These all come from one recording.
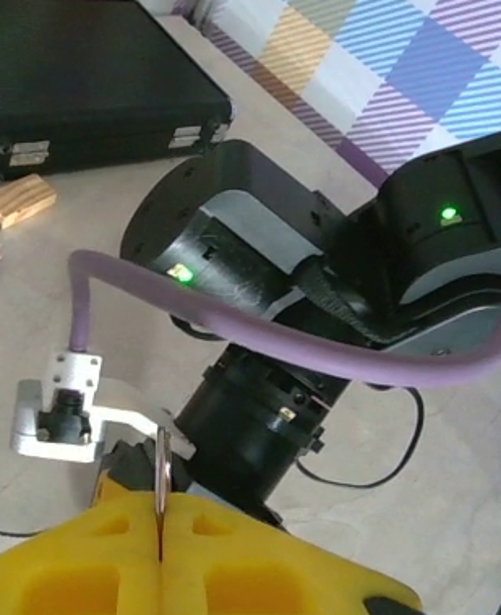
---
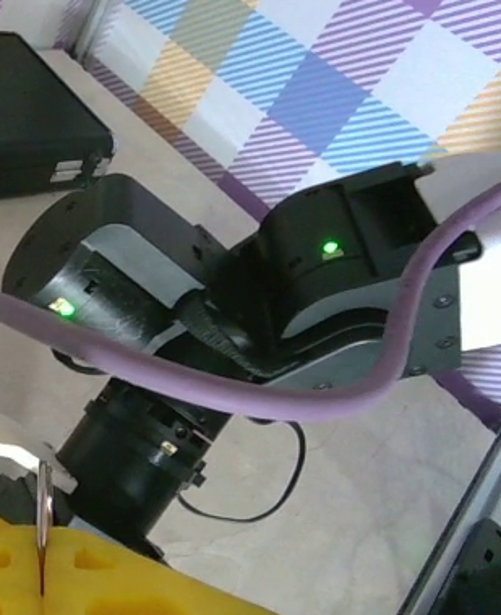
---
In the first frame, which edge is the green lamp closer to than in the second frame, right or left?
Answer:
Right.
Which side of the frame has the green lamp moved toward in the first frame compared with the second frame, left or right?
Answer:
Right.
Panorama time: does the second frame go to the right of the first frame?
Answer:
Yes.
